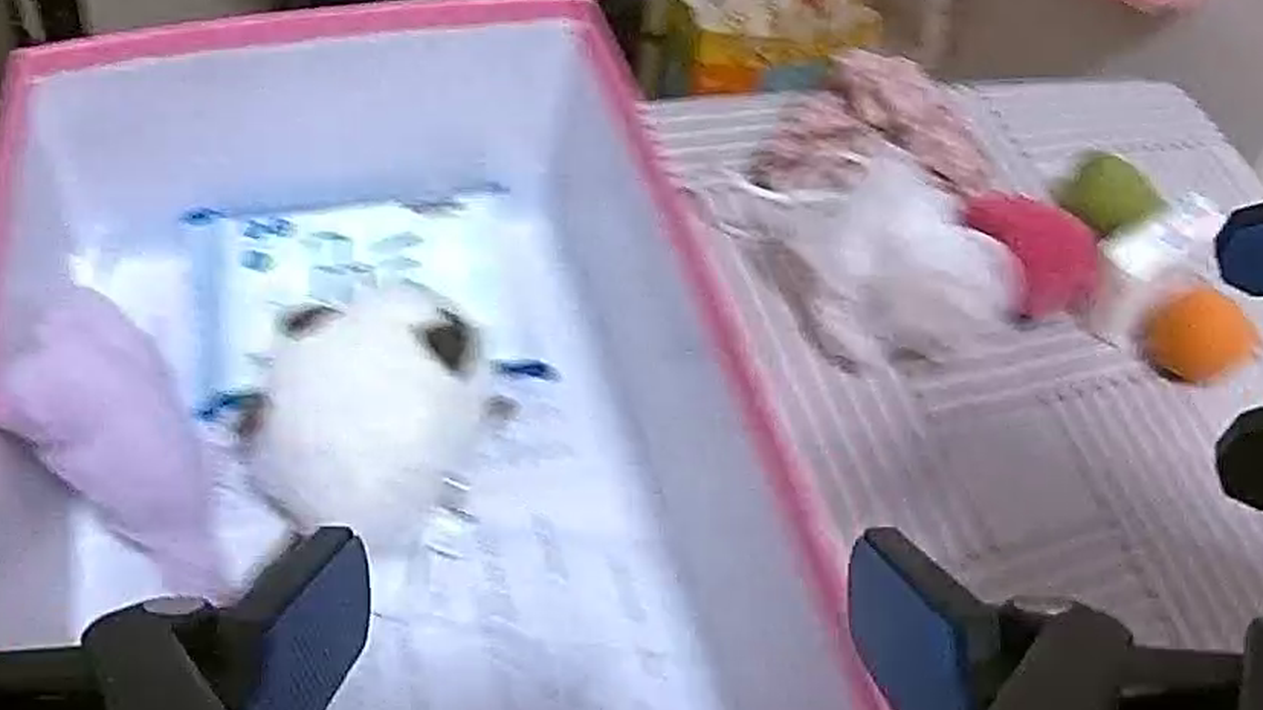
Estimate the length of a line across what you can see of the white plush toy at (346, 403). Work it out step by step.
True span ≈ 6.6 cm
Edges: (267, 372), (472, 452)
Span in the image = √((472 - 267)² + (452 - 372)²) = 220 px
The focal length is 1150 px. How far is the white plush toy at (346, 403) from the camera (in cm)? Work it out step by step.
Depth = focal length × true span / span in the image = 1150 × 6.6 / 220 = 34.5 cm
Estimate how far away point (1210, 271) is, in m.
0.470
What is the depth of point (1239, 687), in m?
0.083
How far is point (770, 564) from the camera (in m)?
0.290
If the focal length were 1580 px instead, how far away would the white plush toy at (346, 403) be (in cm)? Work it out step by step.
Depth = focal length × true span / span in the image = 1580 × 6.6 / 220 = 47.4 cm
